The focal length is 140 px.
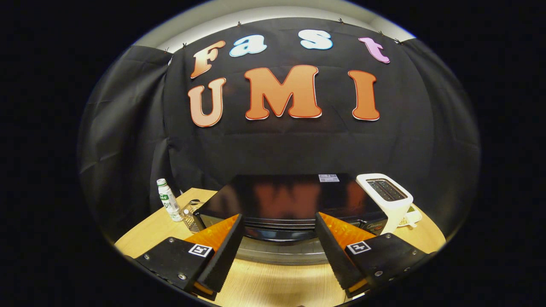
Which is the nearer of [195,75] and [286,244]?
[286,244]

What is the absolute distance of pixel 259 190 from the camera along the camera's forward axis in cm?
27.6

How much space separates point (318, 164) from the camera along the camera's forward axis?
60.9 cm

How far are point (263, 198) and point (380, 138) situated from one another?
62.1 cm

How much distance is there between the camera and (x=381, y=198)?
24.5cm

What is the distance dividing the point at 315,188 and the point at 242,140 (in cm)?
47.3

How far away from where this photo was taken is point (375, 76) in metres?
0.443

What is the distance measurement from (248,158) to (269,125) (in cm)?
20.2

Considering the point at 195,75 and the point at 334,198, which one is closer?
the point at 334,198

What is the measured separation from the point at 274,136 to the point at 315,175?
1.091 feet

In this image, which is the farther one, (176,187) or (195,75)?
(176,187)

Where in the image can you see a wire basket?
(190, 217)

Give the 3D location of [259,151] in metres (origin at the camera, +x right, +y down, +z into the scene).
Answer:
(-0.082, -0.041, 0.640)

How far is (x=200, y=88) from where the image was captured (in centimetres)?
60.3

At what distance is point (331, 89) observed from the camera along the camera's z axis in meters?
0.510

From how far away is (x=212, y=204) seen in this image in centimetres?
22.5

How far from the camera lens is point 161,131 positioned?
2.172 feet

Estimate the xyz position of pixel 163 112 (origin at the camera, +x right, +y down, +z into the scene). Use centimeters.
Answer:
(-76.8, -36.4, 65.3)
